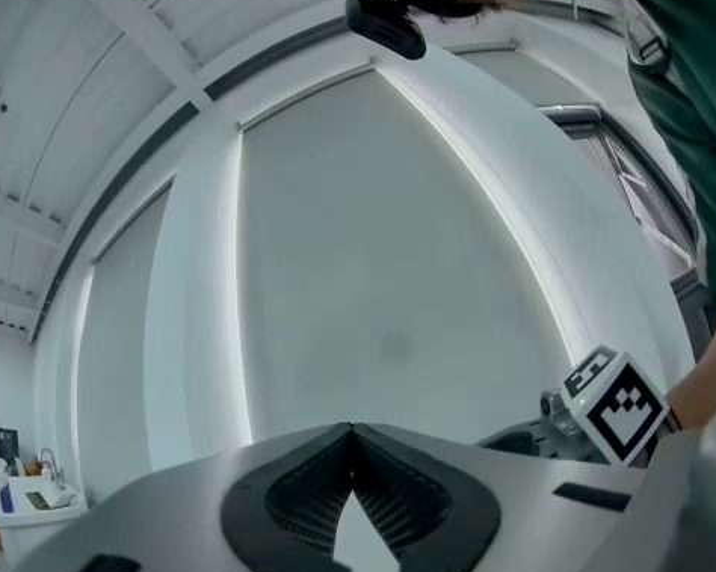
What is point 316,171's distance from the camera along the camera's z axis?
0.736 meters

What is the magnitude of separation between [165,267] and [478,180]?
911 mm

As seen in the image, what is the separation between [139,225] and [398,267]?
1.673m

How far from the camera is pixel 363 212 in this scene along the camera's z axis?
61.3 centimetres

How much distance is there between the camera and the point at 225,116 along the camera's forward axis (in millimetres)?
974

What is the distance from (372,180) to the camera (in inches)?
25.50

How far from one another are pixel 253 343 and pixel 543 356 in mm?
679

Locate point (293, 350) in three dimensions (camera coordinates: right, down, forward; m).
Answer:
(-0.155, 0.156, 0.523)

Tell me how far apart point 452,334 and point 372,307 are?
7.10 inches

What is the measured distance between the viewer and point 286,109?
1010 millimetres

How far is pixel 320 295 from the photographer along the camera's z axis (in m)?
0.556

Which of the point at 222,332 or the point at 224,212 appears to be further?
the point at 224,212

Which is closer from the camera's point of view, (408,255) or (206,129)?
(408,255)

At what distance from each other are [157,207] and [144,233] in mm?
181

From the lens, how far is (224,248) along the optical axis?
67.8cm

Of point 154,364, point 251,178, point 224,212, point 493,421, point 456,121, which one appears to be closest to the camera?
point 493,421

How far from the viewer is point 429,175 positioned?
0.599m

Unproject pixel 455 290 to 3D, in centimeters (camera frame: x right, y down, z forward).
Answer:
(20.7, 0.7, 47.0)

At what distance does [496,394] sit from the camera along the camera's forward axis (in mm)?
373

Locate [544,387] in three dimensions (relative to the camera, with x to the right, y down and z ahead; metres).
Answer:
(0.366, 0.184, 0.350)

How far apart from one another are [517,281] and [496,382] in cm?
21.6

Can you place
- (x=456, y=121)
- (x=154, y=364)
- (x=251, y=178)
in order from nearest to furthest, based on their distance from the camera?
1. (x=154, y=364)
2. (x=456, y=121)
3. (x=251, y=178)

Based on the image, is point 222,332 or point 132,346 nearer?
point 222,332
